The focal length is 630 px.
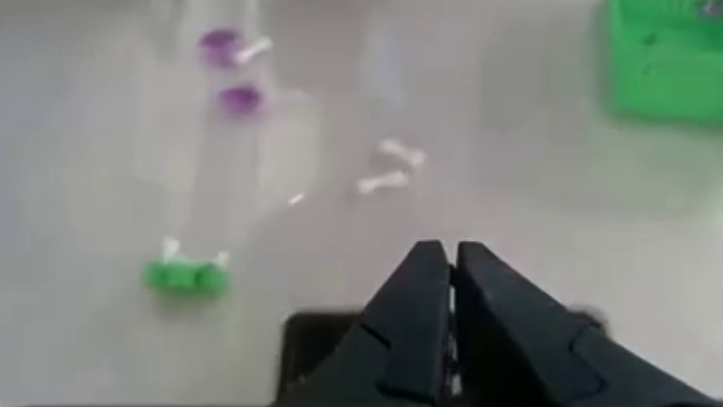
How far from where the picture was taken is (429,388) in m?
0.062

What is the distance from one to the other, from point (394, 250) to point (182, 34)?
22.0 centimetres

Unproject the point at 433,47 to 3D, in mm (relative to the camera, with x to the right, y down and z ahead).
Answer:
(46, -99, 396)

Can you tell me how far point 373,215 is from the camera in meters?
0.318

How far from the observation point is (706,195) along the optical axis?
31.5 cm

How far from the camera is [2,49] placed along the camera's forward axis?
1.368ft

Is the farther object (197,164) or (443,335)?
(197,164)

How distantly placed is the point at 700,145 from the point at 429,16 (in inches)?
7.37

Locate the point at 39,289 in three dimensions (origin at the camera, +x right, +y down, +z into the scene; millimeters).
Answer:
(-147, 39, 302)

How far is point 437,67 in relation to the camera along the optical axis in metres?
0.385

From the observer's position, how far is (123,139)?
36.0 cm

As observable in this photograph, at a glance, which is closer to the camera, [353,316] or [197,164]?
[353,316]

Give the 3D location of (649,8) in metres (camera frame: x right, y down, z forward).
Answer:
(0.196, -0.132, 0.411)

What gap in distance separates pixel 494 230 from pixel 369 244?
0.061 meters

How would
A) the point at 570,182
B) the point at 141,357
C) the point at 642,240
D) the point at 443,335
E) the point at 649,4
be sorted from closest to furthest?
1. the point at 443,335
2. the point at 141,357
3. the point at 642,240
4. the point at 570,182
5. the point at 649,4

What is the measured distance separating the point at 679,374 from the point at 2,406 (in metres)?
0.277

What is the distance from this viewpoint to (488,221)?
0.312 meters

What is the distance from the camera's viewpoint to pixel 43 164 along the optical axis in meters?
0.352

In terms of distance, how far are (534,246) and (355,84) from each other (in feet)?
0.485

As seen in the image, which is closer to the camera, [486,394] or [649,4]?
[486,394]

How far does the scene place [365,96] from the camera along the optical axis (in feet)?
1.221

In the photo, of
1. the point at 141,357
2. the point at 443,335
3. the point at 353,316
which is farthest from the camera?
the point at 141,357

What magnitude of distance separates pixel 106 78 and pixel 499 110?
0.239m
